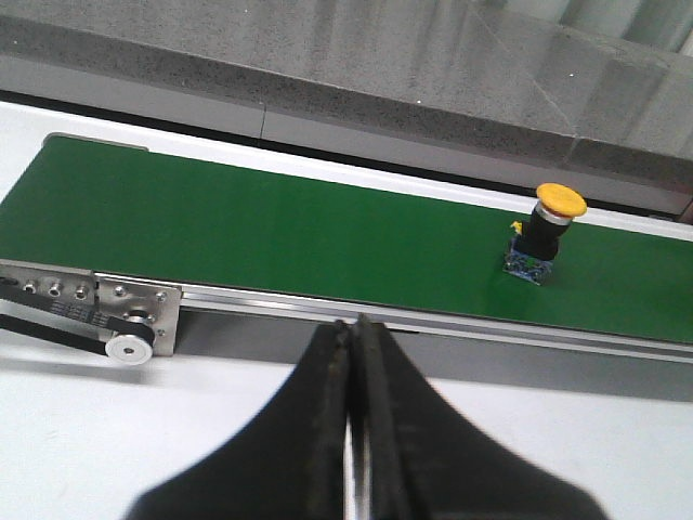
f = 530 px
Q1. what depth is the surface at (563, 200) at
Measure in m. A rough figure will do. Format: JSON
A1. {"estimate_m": 0.41}

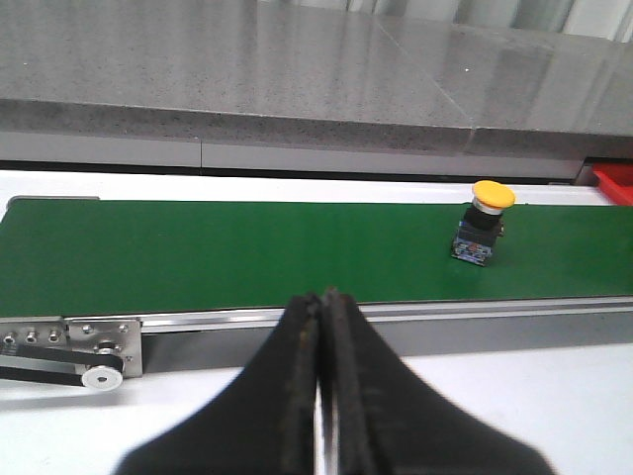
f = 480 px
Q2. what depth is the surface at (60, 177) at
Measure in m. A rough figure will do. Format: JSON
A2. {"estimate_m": 0.61}

